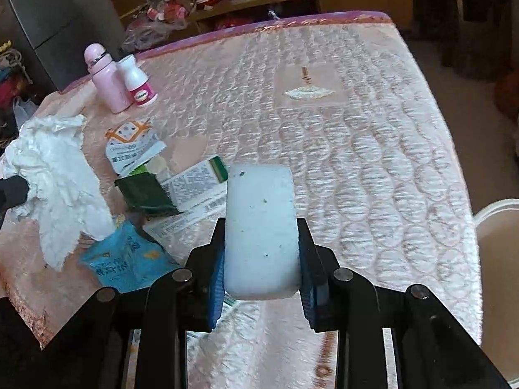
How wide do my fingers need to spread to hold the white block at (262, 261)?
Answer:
2.8 centimetres.
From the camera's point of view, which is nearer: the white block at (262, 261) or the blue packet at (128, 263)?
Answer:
The white block.
